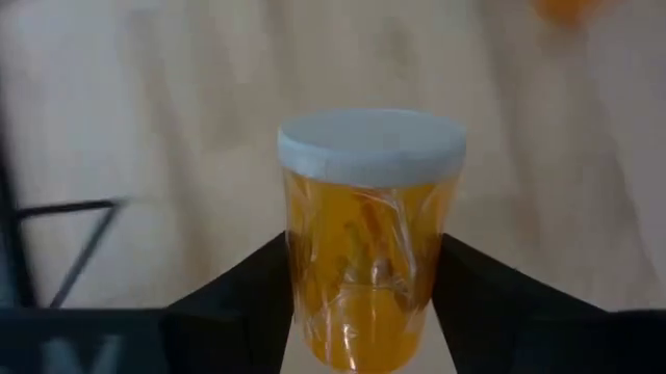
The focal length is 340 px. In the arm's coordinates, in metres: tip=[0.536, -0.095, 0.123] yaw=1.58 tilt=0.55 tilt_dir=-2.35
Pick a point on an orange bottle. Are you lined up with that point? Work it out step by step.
Orange bottle: pixel (367, 238)
Going straight down, the gripper lands at: (366, 248)
Error right in the picture: about 0.012 m
Error up in the picture: about 0.008 m
Picture right, in the arm's axes = (cos(yaw), sin(yaw)) = (cos(1.58), sin(1.58)) = (-0.009, 1.000)
Picture up, in the arm's axes = (-sin(yaw), cos(yaw)) = (-1.000, -0.009)
Move = error right * picture right + error up * picture up = 0.012 * (-0.009, 1.000) + 0.008 * (-1.000, -0.009) = (-0.008, 0.012) m
Target = tip + move = (0.536, -0.095) + (-0.008, 0.012) = (0.528, -0.083) m
Distance to move = sqrt((-0.008)^2 + 0.012^2) = 0.014 m
Lined up (within 0.02 m)? 0.014 < 0.02, so yes
